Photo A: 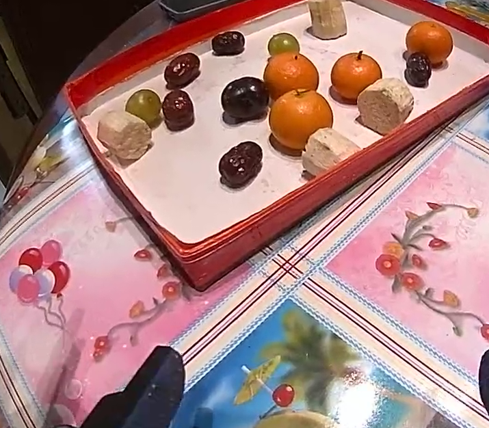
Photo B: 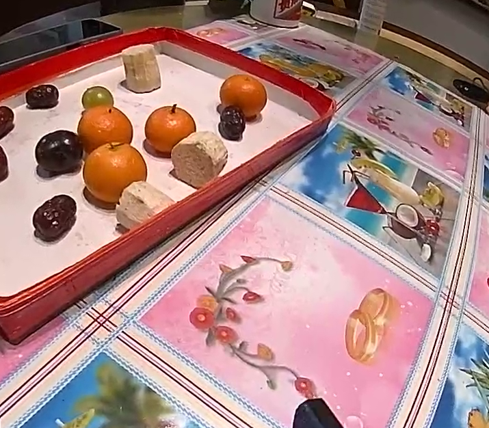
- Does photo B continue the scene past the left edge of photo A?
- No
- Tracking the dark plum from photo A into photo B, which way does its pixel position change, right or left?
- Left
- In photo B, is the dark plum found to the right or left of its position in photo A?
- Left
